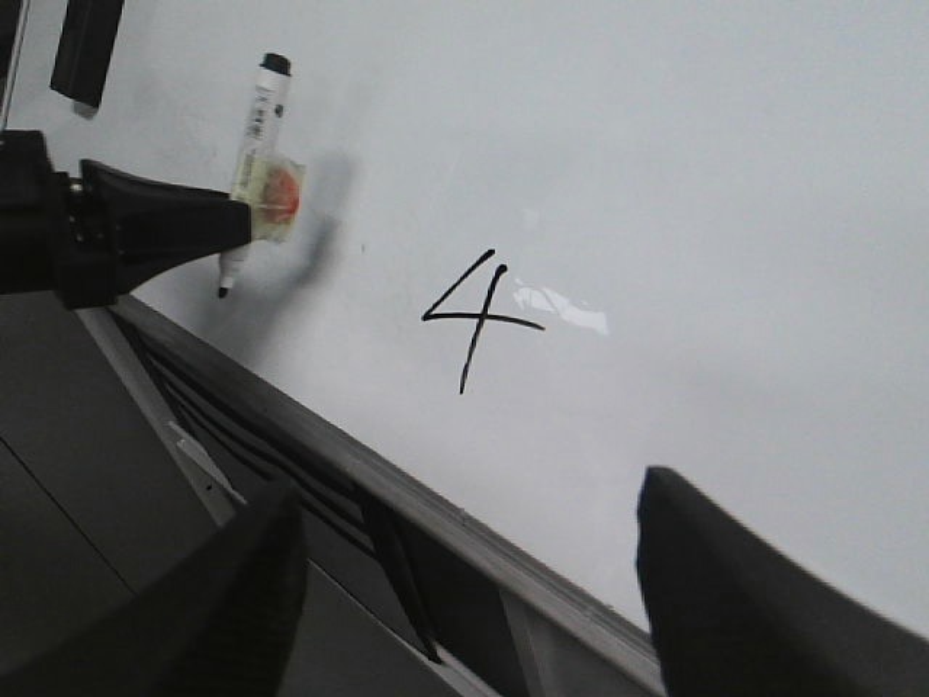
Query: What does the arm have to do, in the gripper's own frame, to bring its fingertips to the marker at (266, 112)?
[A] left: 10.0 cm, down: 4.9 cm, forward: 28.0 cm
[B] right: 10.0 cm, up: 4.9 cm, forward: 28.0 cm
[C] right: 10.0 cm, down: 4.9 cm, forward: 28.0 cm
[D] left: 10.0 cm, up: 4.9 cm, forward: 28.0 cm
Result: D
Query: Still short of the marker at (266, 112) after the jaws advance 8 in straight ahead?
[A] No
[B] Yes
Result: B
